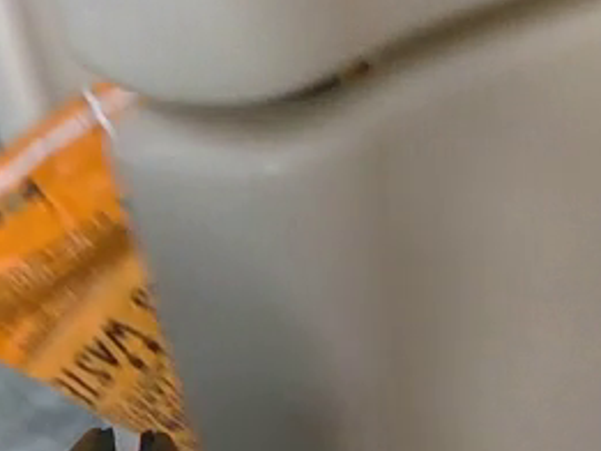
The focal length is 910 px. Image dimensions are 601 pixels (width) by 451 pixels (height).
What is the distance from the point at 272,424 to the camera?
0.293ft

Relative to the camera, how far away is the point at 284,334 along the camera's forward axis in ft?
0.271

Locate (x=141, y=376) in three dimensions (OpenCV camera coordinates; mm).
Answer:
(-48, 46, 271)

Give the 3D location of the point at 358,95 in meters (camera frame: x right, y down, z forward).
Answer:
(0.004, -0.010, 0.078)

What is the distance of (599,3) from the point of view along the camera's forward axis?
0.085m

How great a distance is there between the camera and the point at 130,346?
268 millimetres

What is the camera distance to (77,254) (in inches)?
9.73

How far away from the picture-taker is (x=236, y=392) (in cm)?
8.9

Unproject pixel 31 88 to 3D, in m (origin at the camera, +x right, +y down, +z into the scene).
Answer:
(-0.080, -0.041, 0.267)

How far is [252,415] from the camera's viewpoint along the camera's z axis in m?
0.090

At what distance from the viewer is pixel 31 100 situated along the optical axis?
268mm

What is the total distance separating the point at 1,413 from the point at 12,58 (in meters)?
0.146

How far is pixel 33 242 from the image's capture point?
0.241 meters
